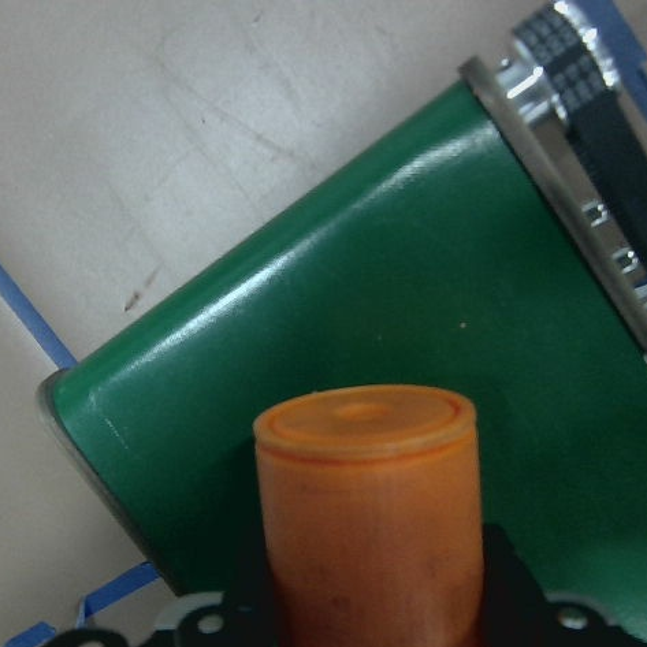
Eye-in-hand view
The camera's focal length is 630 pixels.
the orange plastic cylinder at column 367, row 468 lateral offset from jaws = Left 0.3 centimetres
the orange plastic cylinder vertical displacement from TCP boresight, wrist camera = Up 3.5 centimetres
